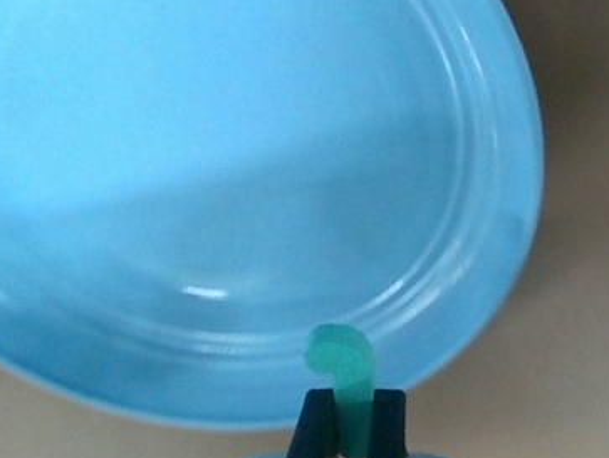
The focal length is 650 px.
When the round sky-blue plate at [188, 108] and the teal hooked foam letter at [346, 361] are compared by camera distance, the farther is the round sky-blue plate.
The camera is separated from the surface at [274, 185] by 7.7 in.
In the real scene, the round sky-blue plate at [188, 108] and the teal hooked foam letter at [346, 361] are separated by 3.3 in, point to point.
The camera's distance to the surface at [301, 140] comes out to 7.3 in.
